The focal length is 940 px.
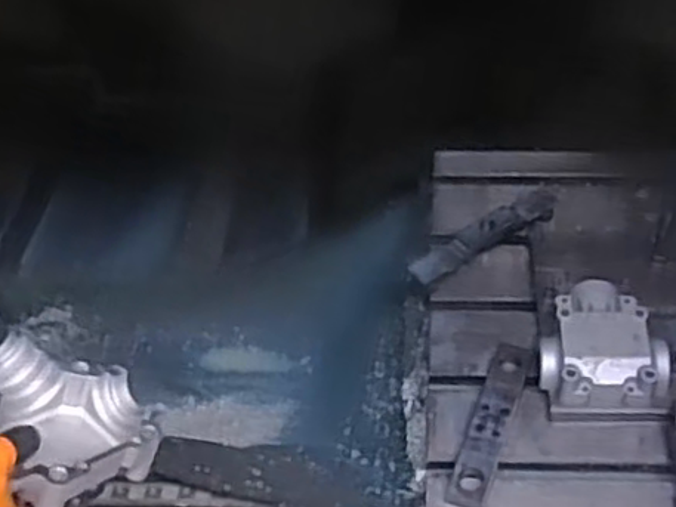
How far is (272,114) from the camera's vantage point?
6.216ft

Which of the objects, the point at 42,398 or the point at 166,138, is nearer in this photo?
the point at 42,398

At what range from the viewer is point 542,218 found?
3.849 ft

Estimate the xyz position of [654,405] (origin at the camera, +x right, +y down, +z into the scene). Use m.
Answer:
(0.336, 0.162, 0.974)

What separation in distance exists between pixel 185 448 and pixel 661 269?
0.613m

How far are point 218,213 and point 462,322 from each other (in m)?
0.950

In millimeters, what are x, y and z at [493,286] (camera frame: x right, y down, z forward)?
(191, 40, 1143)

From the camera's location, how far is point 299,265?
54.49 inches

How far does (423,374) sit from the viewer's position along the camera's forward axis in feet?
3.499

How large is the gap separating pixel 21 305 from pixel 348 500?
0.599 meters

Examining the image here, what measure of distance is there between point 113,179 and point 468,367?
3.995ft

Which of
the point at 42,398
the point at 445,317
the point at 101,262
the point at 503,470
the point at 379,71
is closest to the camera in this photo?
the point at 42,398

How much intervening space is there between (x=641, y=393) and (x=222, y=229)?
1.146 m

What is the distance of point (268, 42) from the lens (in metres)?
1.860

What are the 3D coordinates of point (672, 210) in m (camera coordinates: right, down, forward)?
(0.440, -0.057, 1.213)

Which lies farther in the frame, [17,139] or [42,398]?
[17,139]

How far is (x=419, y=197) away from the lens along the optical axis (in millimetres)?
1279

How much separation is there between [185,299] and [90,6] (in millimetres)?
856

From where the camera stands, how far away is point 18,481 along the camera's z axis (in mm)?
629

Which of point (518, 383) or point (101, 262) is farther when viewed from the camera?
point (101, 262)

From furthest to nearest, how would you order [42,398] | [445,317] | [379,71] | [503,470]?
[379,71]
[445,317]
[503,470]
[42,398]

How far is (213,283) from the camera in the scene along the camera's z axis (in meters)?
1.385

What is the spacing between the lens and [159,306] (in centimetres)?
135.2
